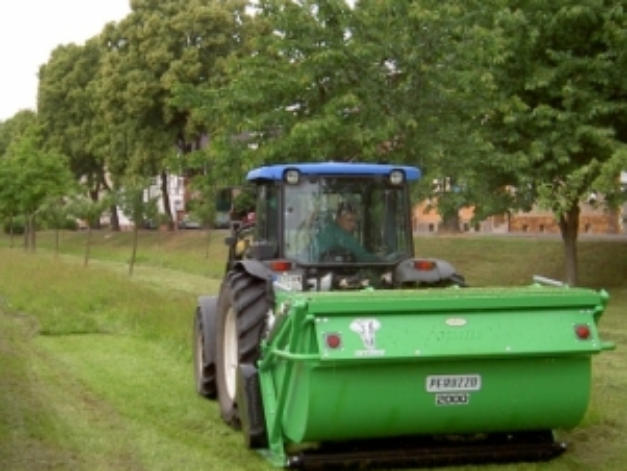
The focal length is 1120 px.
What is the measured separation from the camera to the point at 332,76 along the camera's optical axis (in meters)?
17.5

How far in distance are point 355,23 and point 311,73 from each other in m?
1.13

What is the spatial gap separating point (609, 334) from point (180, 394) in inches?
338

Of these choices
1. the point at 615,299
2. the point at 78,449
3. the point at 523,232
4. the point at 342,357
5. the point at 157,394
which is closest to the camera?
the point at 342,357

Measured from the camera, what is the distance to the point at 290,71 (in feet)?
57.6

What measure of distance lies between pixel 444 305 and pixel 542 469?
1.39 metres

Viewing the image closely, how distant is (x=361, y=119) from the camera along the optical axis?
56.1 feet

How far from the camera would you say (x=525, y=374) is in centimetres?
744

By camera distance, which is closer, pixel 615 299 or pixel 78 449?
pixel 78 449

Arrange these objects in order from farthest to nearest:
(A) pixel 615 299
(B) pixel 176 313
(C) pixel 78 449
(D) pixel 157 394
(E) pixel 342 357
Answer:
1. (A) pixel 615 299
2. (B) pixel 176 313
3. (D) pixel 157 394
4. (C) pixel 78 449
5. (E) pixel 342 357

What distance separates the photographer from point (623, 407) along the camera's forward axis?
1046 centimetres

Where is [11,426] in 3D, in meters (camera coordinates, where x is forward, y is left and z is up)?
(9.05, 2.47, -1.56)

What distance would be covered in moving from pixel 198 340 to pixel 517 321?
14.8ft

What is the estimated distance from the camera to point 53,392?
10964mm

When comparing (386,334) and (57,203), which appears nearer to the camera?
(386,334)

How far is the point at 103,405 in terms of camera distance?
10383 mm

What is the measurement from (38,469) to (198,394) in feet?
11.5

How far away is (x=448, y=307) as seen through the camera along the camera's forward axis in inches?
287

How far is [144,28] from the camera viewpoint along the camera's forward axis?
50.5 m

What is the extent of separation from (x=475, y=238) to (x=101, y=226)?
4204 cm

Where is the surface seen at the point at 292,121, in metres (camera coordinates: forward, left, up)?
(17.38, 0.33, 1.77)

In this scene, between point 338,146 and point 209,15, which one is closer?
point 338,146

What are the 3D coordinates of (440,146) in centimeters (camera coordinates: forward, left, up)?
(1716, -194, 135)
